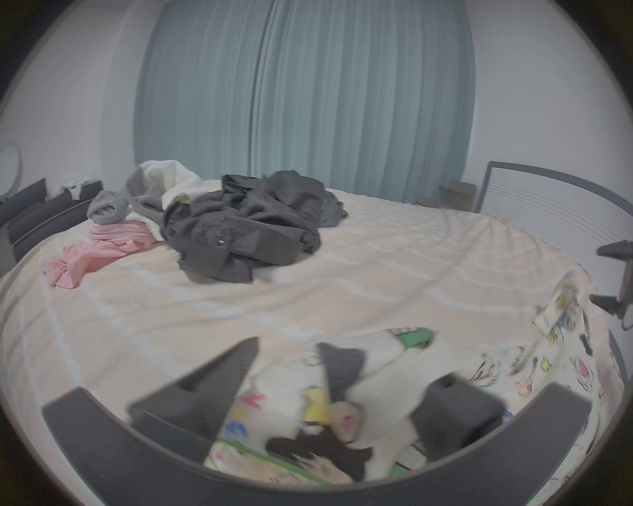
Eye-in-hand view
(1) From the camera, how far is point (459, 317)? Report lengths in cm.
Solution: approx. 16.0cm
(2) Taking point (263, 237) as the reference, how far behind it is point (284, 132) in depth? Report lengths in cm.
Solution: approx. 91.3cm
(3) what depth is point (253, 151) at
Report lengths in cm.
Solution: approx. 116.4cm
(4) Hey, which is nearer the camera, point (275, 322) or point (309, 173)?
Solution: point (275, 322)
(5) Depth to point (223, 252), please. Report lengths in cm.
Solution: approx. 17.4cm
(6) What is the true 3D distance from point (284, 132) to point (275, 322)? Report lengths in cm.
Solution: approx. 136.9cm
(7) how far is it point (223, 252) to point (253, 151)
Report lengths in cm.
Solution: approx. 132.4cm
